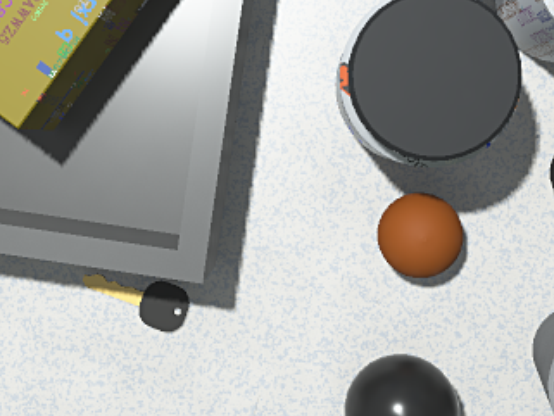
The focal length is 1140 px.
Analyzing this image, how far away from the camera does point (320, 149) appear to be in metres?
0.595

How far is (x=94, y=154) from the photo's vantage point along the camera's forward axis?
0.595 meters

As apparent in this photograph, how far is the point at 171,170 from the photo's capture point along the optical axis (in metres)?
0.595

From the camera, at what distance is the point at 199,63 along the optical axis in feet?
1.939

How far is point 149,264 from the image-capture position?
526 mm

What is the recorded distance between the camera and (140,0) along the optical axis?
0.574m
